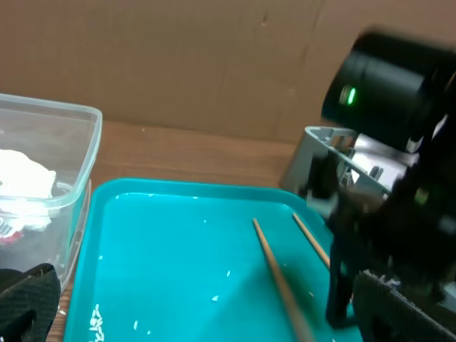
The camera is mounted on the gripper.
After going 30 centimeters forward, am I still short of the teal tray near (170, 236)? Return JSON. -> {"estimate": false}
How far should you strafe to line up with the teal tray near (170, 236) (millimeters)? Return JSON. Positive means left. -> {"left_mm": 42}
